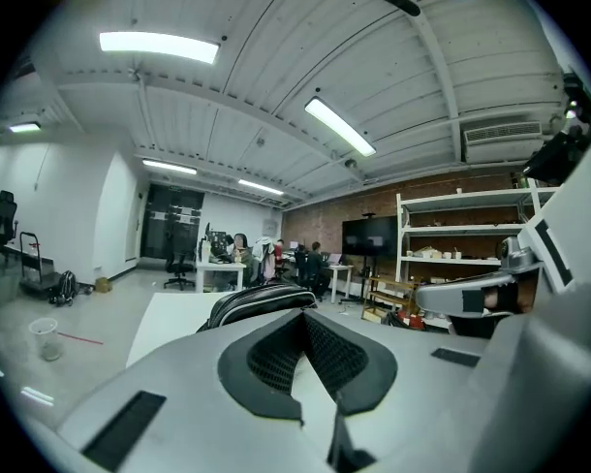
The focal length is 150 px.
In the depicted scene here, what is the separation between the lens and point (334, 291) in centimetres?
264.7

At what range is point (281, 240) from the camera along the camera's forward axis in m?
4.268

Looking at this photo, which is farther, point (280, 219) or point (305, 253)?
point (280, 219)

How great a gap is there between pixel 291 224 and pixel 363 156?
11.087ft

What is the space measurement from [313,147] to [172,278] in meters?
3.646

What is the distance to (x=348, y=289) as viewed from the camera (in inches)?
113.99

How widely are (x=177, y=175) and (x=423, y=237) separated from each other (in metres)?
5.711

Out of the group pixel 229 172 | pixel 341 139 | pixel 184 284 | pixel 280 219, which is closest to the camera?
pixel 341 139

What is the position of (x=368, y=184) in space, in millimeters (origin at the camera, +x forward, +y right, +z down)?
(2942, 1614, -1157)

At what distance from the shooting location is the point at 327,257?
136.29 inches

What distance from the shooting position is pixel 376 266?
8.617ft

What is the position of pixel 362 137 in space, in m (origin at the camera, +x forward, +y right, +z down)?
(1.536, 0.836, -1.255)

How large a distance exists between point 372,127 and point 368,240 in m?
1.866

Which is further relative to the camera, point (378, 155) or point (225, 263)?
point (378, 155)

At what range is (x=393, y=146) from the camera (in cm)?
193.6

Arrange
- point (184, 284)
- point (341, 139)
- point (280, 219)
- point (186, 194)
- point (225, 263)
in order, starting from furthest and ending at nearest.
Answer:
point (280, 219) → point (186, 194) → point (184, 284) → point (341, 139) → point (225, 263)

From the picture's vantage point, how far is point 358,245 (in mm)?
2659

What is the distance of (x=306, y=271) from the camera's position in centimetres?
272.2

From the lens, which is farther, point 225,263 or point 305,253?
point 305,253

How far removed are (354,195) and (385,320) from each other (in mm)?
2847

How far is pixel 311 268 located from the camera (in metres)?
2.790

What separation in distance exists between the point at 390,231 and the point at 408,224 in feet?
1.318

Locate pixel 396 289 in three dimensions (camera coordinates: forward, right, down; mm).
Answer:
(1831, 1494, 782)
